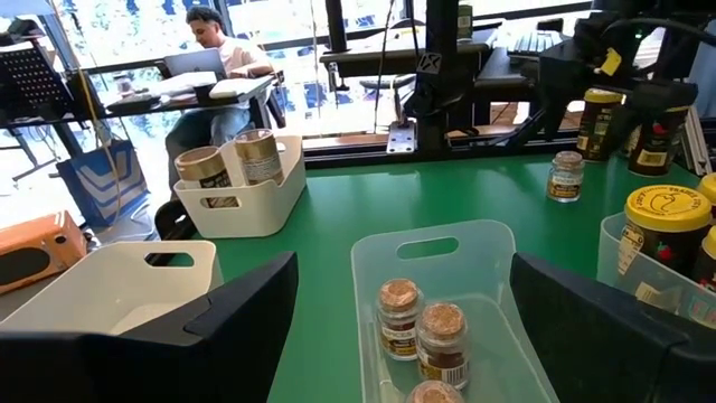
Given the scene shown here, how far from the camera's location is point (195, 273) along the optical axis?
1.192 ft

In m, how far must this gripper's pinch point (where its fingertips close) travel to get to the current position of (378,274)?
0.224

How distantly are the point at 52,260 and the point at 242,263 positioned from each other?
221.7 cm

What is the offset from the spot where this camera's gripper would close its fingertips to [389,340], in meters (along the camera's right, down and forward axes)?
(0.012, 0.088, 0.176)

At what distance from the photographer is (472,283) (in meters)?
0.349

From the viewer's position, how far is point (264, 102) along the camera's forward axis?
225.3 cm

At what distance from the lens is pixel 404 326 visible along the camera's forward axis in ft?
0.908

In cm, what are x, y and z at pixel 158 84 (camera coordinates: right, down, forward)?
(-119.0, -70.7, 210.2)

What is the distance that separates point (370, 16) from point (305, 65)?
0.684 meters

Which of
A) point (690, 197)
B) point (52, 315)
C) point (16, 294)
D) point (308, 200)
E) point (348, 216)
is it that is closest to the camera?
point (690, 197)

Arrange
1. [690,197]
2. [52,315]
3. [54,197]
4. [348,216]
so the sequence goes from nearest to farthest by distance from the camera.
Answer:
[690,197]
[52,315]
[348,216]
[54,197]

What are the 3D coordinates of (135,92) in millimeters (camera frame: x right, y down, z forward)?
(-1320, -661, 2099)

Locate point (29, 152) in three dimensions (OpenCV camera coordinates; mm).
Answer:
(-2979, -471, 3215)

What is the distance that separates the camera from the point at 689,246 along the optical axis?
0.252 metres

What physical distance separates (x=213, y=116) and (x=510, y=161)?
1.899m

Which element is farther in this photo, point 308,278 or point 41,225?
point 41,225

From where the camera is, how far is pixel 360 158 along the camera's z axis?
2.185ft

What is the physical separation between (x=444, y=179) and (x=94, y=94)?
2176 mm

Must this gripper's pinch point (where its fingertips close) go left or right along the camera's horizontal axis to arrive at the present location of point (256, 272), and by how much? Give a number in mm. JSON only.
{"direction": "left", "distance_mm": 36}

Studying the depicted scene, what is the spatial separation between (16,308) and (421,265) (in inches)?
93.09

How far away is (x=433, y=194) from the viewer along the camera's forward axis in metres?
0.552

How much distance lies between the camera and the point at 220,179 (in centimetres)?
47.3

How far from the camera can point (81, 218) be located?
253.5 cm

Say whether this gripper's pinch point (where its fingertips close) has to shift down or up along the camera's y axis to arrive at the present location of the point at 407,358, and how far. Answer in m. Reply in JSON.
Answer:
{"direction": "down", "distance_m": 0.103}

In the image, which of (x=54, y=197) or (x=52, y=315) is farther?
(x=54, y=197)

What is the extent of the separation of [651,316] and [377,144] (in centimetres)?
65.5

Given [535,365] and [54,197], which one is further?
[54,197]
